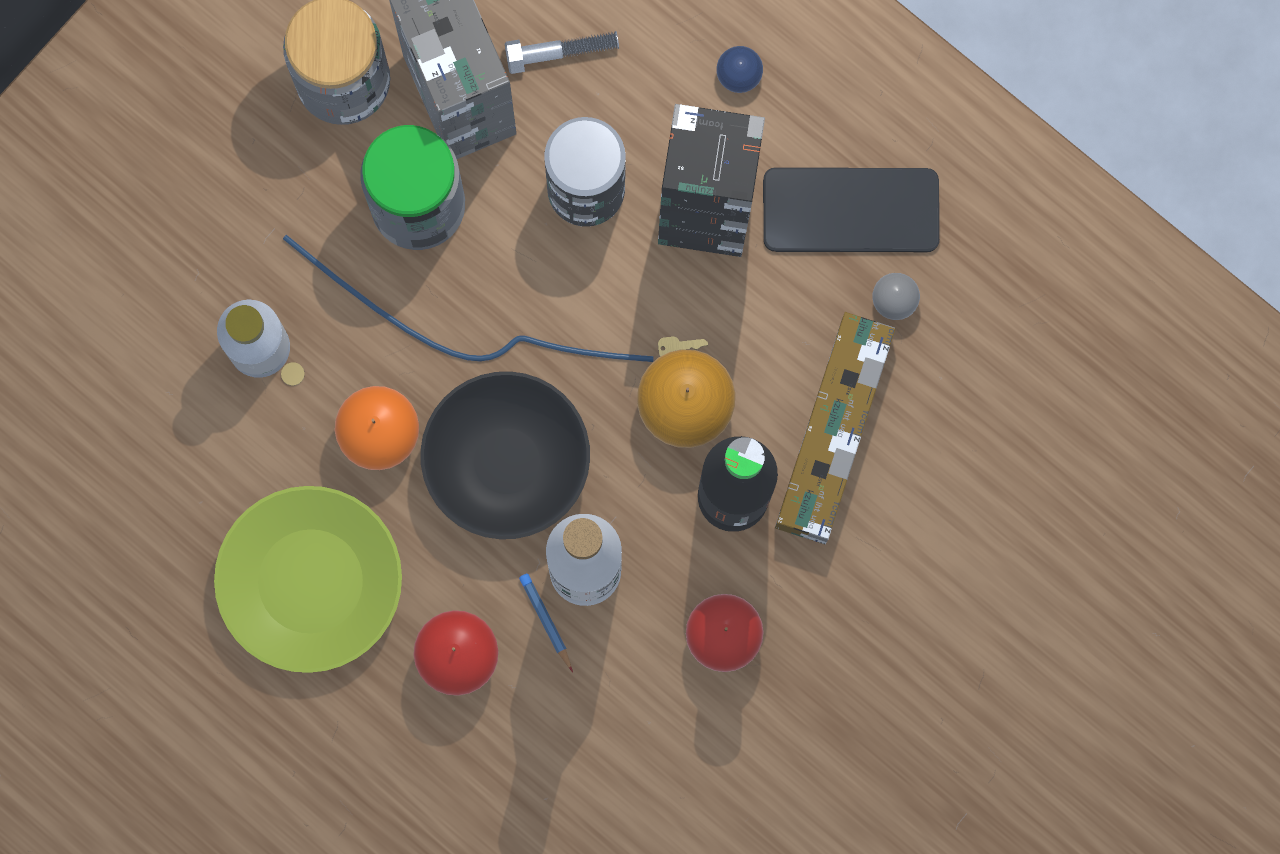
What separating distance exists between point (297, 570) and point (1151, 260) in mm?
768

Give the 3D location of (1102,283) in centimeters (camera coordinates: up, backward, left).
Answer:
(12.2, -258.4, -39.3)

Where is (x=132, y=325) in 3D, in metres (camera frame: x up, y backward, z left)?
(0.086, -2.571, 0.429)

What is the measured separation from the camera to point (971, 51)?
133.94 inches

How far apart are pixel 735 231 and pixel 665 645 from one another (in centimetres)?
34.9

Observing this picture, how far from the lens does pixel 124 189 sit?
258.9cm

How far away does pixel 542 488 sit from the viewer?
100.33 inches

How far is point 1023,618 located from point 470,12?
0.678 m

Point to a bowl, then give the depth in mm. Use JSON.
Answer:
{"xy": [505, 455], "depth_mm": 2553}

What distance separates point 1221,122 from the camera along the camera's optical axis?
3.392m

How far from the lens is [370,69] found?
2.497 meters

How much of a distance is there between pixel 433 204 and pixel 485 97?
0.096m

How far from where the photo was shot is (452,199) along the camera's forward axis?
2480mm

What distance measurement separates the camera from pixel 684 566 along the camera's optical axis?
2544 mm

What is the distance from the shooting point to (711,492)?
2409 millimetres
